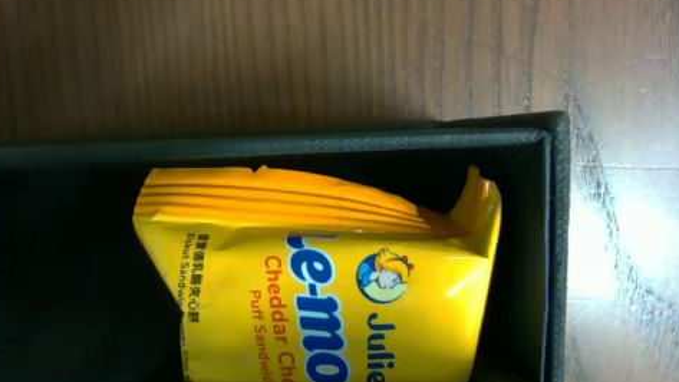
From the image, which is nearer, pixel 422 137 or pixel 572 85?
pixel 422 137

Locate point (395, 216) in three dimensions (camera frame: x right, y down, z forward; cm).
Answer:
(0.9, 0.4, 7.9)

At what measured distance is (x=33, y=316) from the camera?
0.15 metres

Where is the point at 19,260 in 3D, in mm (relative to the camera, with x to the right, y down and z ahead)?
(-104, 23, 149)

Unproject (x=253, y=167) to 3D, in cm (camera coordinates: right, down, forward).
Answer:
(-1.6, -0.4, 8.4)

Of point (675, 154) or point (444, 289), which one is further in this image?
point (675, 154)

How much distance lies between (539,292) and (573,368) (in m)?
0.10

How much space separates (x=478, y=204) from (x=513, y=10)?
0.09m

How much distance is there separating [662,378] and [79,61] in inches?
8.54

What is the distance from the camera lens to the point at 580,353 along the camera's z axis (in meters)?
0.15

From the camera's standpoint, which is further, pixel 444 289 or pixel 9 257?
pixel 9 257

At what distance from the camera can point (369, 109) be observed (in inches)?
5.75

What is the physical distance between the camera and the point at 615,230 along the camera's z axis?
15.0cm

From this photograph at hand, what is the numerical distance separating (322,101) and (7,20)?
0.336 feet

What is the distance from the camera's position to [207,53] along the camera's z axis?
0.474ft

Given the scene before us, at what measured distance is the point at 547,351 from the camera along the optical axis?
74mm

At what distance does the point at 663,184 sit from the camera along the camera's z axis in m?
0.15

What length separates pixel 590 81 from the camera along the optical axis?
14.5 centimetres

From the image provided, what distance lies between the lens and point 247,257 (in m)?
0.07

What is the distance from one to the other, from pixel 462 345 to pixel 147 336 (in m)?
0.12
